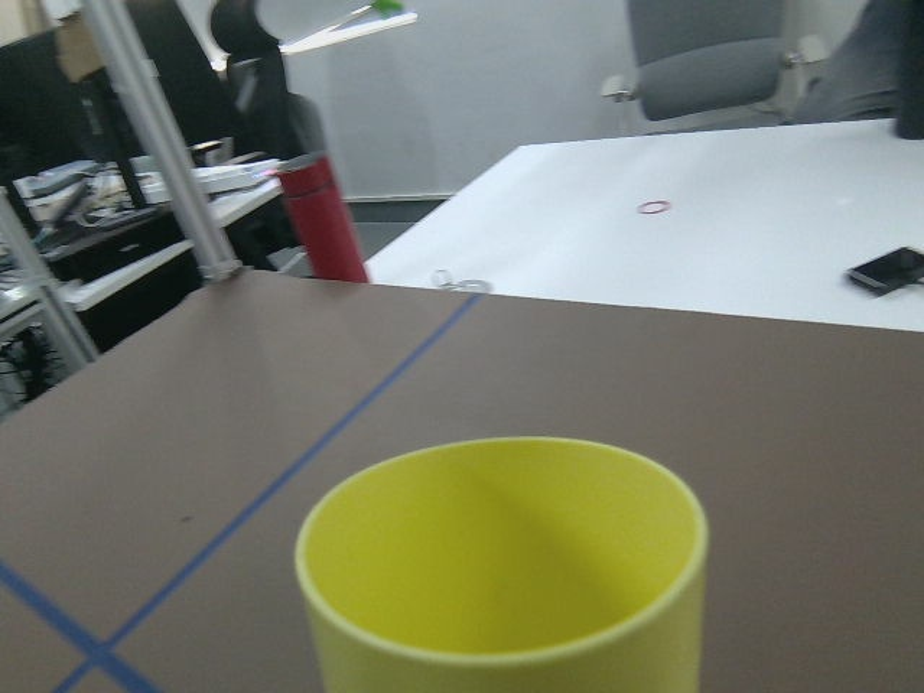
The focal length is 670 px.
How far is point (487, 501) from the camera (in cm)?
15.3
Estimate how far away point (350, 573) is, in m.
0.131
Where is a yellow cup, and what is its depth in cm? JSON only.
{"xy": [501, 563], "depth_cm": 15.4}
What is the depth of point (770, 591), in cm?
31.2
